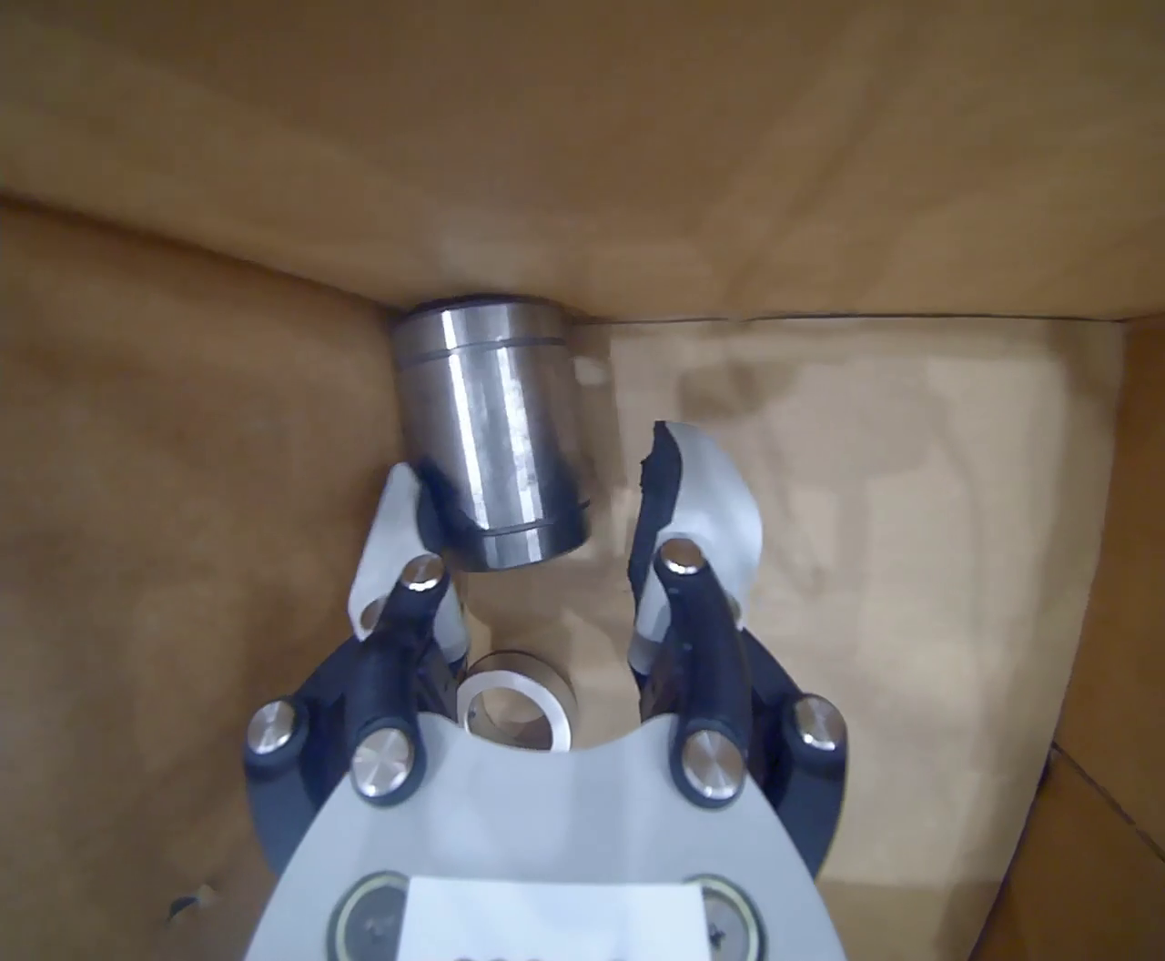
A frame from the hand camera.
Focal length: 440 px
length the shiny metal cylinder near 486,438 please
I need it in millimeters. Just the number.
67
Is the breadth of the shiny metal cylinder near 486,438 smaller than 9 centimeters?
yes
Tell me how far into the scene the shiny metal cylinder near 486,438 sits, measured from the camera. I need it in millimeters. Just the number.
107
